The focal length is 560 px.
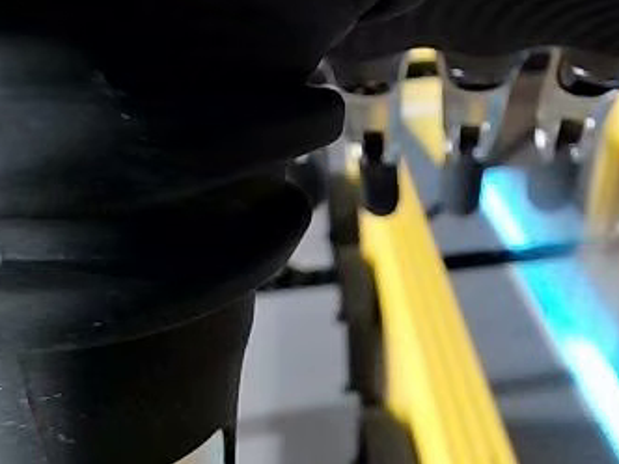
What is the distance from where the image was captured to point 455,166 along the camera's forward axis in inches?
6.90

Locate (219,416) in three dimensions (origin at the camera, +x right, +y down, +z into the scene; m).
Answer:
(-0.012, 0.024, 0.075)

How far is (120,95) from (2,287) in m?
0.02

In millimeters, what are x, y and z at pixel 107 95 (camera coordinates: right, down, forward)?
(-15, -10, 45)

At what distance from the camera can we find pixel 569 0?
7.1cm

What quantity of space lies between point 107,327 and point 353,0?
1.47 inches

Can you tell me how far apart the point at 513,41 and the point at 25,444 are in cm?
7.8

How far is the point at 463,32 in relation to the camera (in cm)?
7.9

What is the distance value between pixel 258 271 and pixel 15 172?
0.082 ft

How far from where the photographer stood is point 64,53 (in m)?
0.04

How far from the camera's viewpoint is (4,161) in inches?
1.76

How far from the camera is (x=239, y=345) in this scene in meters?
0.08

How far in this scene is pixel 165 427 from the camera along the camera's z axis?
66mm

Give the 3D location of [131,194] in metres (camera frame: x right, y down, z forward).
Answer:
(-0.014, -0.003, 0.048)

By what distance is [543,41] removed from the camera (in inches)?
3.17

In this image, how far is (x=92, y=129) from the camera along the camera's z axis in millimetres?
46

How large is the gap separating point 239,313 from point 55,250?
0.03m
